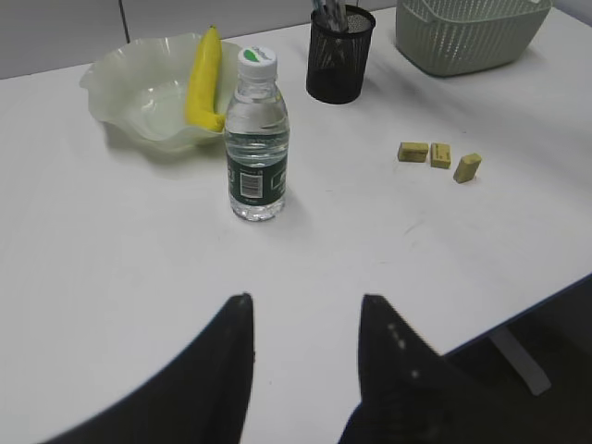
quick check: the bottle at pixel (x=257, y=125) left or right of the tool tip left
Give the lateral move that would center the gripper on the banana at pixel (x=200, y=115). 11.4 centimeters left
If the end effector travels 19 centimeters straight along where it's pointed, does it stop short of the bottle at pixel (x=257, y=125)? yes
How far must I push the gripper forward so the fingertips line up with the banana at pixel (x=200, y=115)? roughly 41.9 centimeters
